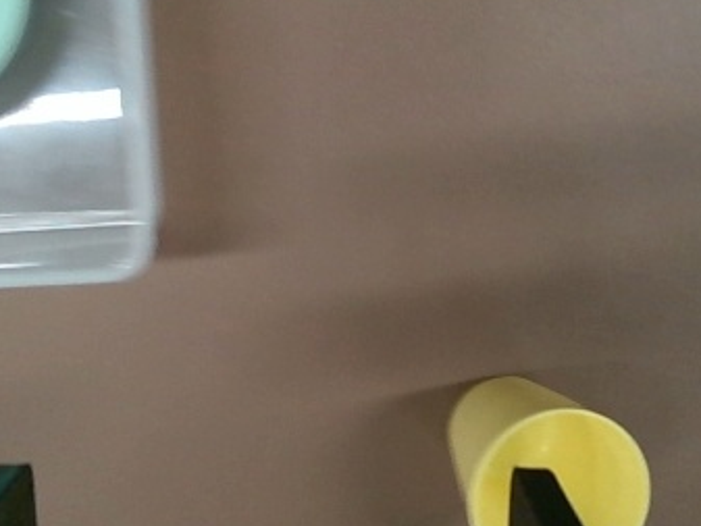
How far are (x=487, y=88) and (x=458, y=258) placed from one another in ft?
0.281

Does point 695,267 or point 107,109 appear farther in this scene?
point 695,267

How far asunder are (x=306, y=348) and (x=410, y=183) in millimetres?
96

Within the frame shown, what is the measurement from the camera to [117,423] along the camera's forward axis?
40.0 centimetres

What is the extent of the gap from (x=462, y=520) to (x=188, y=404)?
0.154 metres

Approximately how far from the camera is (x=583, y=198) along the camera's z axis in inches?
16.08

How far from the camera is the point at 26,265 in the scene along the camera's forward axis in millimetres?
328

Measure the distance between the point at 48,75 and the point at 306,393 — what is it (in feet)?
0.654

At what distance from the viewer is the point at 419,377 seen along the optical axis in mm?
413

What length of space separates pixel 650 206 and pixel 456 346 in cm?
12.1

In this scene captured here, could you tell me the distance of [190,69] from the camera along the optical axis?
14.92 inches

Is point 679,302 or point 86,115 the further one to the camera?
point 679,302

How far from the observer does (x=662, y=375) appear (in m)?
0.427

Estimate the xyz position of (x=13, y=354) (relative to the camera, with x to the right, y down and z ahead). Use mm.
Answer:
(-165, 44, 391)

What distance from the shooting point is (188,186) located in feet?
1.270

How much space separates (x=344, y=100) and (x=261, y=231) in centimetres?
7.6

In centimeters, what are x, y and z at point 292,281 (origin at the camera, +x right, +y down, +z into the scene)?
(-2.9, 0.9, 39.9)

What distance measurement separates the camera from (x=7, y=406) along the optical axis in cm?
39.4

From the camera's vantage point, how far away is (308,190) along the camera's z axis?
0.393m

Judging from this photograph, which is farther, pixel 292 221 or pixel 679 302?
pixel 679 302

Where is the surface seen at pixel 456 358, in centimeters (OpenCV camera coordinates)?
(5.3, 4.8, 41.4)
